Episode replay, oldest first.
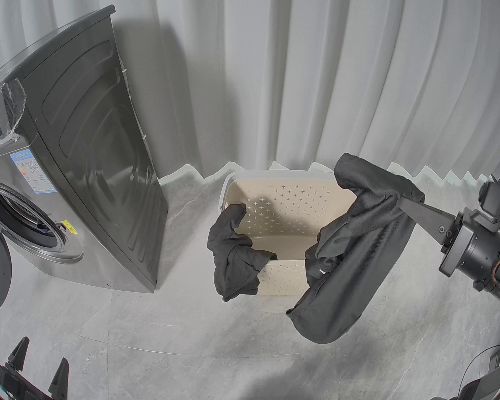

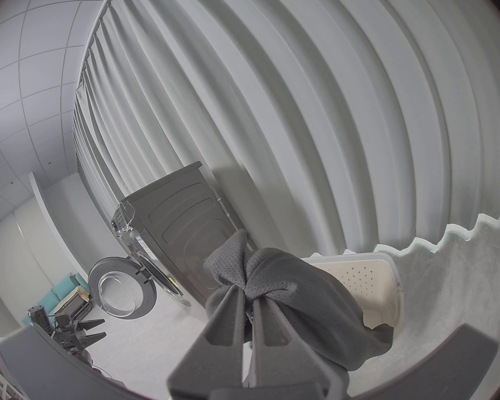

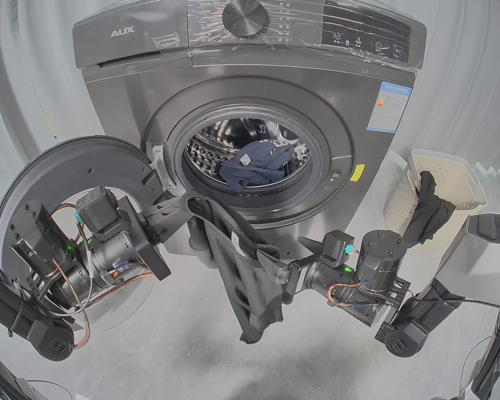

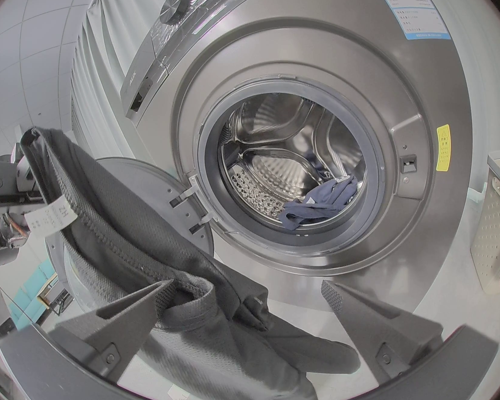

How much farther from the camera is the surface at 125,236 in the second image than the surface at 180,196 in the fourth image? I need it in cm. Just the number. 25.3
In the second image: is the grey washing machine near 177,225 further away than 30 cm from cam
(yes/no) Yes
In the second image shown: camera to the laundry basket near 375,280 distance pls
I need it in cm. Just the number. 40.7
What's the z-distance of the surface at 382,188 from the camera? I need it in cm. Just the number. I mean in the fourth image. 17.0
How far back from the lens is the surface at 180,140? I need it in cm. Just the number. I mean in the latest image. 30.2
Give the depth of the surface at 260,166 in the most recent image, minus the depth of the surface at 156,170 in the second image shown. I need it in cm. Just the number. -52.0
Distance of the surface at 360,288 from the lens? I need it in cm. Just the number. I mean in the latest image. 27.9
